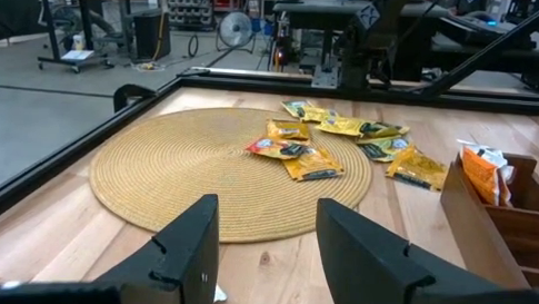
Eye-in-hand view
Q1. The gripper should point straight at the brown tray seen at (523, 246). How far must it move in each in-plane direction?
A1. 0.237 metres to the right and 0.130 metres down

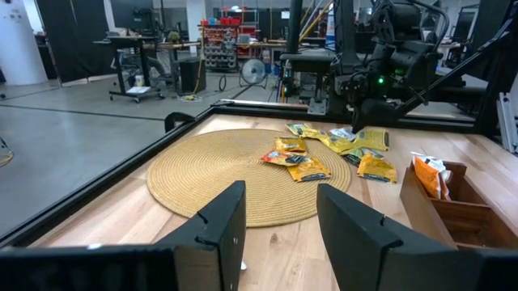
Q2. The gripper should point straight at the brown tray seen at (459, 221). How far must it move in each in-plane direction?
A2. 0.229 metres to the right and 0.136 metres down

